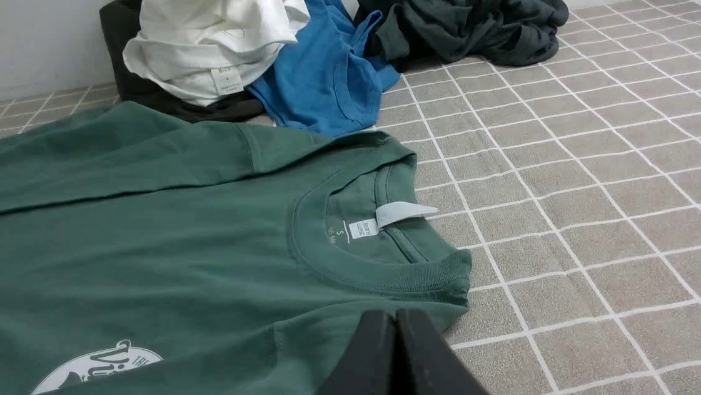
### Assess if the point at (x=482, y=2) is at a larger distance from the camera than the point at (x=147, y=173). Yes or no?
yes

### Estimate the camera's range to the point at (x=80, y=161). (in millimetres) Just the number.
512

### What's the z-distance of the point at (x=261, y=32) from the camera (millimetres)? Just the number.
577

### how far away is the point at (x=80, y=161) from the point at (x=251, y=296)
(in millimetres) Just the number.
248

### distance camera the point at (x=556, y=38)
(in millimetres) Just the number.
678

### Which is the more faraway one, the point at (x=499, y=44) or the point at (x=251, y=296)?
point at (x=499, y=44)

